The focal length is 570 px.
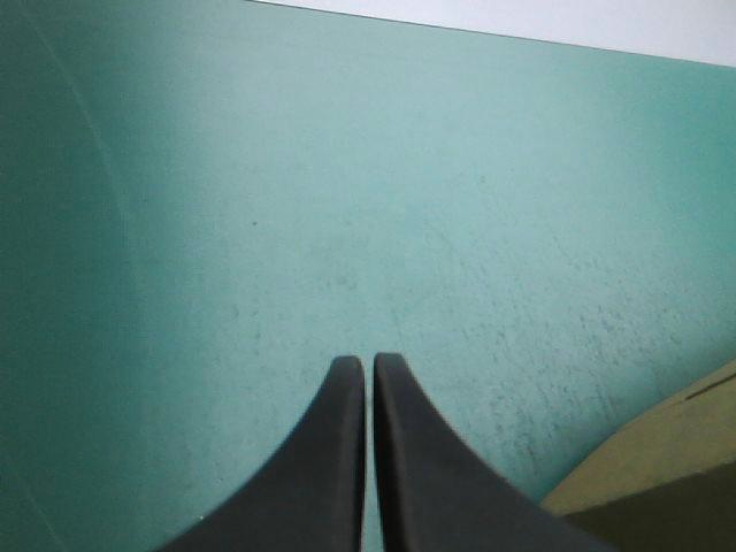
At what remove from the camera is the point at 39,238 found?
345mm

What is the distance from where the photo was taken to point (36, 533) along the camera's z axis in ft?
0.870

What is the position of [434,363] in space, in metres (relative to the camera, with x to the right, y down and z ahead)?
(0.046, 0.076, 0.372)

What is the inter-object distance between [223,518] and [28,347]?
11.69 inches

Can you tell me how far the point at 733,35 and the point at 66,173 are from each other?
725 mm

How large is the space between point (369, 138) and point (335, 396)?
15.05 inches

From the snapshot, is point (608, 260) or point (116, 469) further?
point (608, 260)

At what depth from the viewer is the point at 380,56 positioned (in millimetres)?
515

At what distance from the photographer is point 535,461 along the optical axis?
1.154 feet

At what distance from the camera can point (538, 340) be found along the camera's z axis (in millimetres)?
406

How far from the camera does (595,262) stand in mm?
457

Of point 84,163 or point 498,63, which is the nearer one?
point 84,163

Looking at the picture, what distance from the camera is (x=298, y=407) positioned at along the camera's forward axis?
332mm

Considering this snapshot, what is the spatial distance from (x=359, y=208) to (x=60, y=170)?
0.661 ft

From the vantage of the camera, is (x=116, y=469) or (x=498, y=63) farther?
(x=498, y=63)

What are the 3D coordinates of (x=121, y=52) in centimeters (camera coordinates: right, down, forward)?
(-18.5, -15.0, 44.0)

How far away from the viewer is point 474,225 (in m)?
0.447
